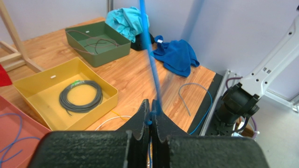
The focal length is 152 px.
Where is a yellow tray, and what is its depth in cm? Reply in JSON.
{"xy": [108, 99], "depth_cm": 40.3}
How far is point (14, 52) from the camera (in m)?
0.51
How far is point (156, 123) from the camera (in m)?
0.09
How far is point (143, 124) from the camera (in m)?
0.09
